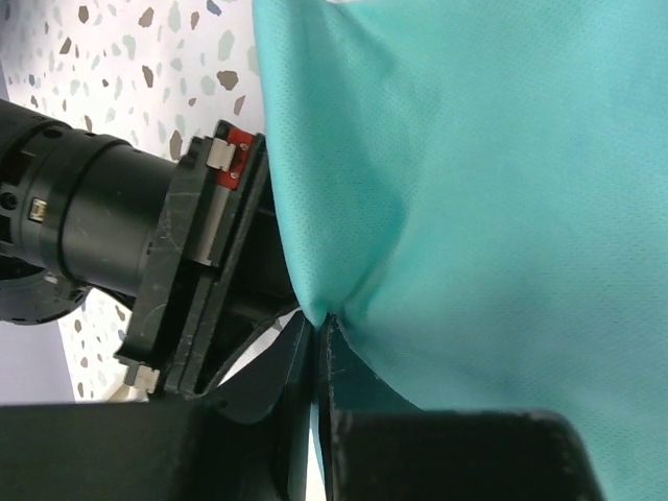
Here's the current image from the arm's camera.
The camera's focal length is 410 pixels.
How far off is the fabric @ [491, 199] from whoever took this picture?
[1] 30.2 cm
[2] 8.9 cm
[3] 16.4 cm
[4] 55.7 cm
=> 3
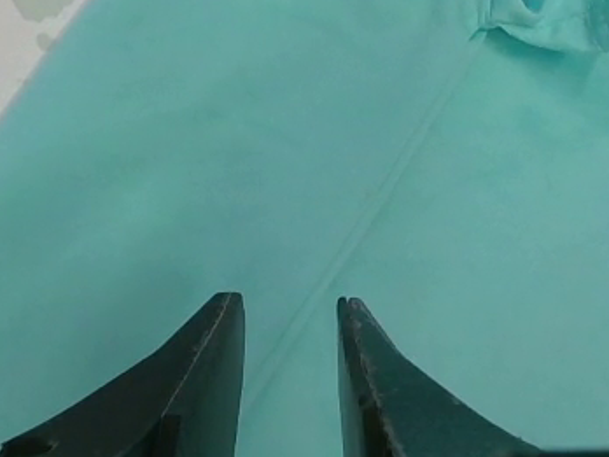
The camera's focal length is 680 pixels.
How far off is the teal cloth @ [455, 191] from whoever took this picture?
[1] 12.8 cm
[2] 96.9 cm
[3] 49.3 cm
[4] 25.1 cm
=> 4
